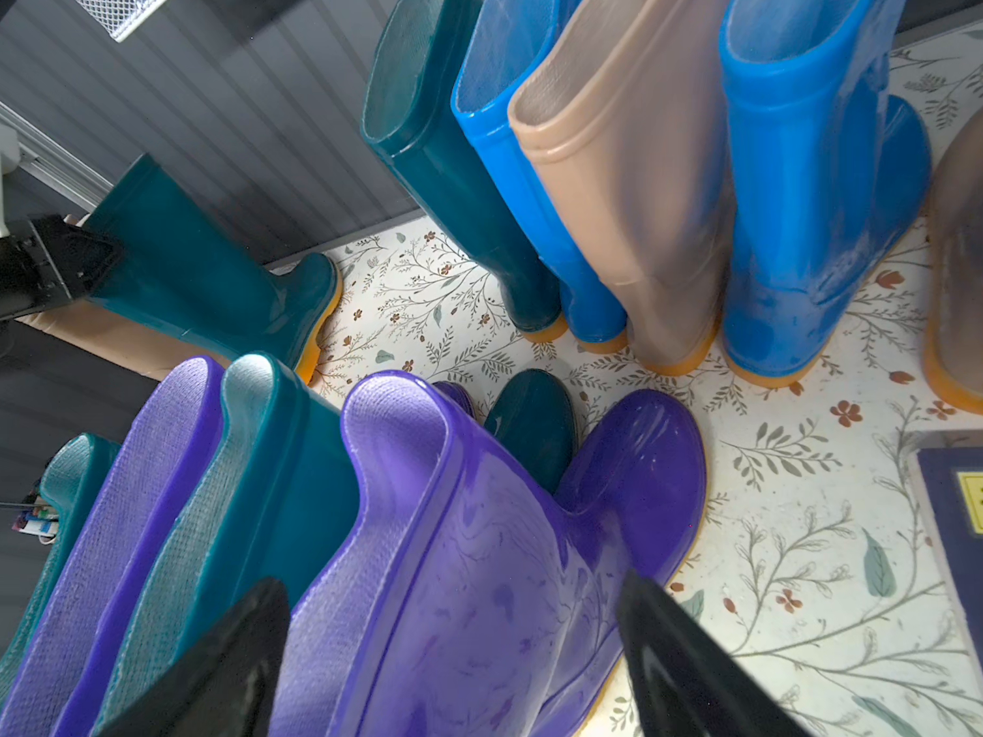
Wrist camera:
If I crop a thin strip at a time from the left side, which of the glossy purple rubber boot at (454, 644) or the bright blue boot at (828, 143) stays in the picture longer?
The bright blue boot
After mirroring the image horizontally, which of the two has the smaller x coordinate, the bright blue boot at (828, 143) or the glossy purple rubber boot at (454, 644)?
The bright blue boot
